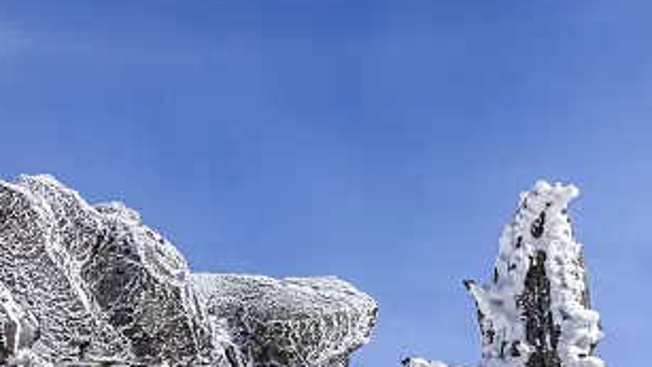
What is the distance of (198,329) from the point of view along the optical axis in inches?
720

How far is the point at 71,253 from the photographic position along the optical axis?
61.0ft

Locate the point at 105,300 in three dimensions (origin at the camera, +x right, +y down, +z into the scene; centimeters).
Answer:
(-385, 204, 1813)

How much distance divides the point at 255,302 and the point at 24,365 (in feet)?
22.2

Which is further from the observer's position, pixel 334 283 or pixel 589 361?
pixel 334 283

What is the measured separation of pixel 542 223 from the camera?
619 centimetres

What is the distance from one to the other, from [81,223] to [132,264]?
1271 millimetres

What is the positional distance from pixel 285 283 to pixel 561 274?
16737 mm

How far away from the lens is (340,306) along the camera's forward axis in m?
20.8

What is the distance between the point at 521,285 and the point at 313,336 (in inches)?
560

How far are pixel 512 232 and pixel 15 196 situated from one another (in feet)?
43.4

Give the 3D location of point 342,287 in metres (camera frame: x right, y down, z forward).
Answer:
(0.36, 2.23, 22.36)

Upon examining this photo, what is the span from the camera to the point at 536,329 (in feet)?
19.6

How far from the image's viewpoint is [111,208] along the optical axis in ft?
68.0

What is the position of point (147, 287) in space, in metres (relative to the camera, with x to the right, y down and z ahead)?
(-3.13, 1.83, 18.29)

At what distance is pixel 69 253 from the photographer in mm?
18507

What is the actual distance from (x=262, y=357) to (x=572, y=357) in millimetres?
14333

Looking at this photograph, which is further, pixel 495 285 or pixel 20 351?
pixel 20 351

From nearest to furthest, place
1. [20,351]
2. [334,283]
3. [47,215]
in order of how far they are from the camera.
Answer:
[20,351] → [47,215] → [334,283]

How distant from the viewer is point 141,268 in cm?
1850

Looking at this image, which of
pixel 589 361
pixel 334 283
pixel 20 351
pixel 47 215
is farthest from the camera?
pixel 334 283

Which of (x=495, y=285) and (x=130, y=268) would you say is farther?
(x=130, y=268)

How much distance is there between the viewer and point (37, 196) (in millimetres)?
18648
